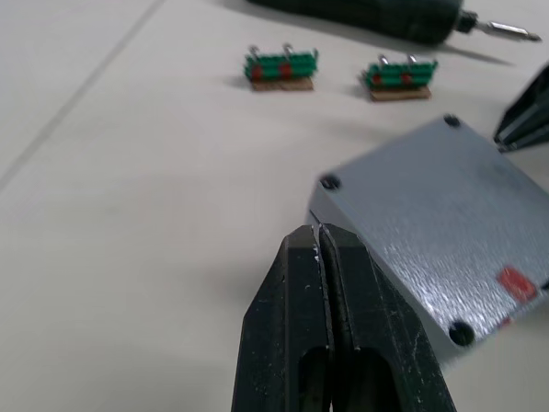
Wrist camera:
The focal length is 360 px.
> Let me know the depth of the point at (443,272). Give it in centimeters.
11.3cm
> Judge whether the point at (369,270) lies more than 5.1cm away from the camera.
Yes
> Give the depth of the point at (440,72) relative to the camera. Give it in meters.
0.262m
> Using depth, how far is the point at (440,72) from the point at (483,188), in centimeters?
16.5cm
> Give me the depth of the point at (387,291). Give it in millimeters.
67mm
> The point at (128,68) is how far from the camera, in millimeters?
242mm
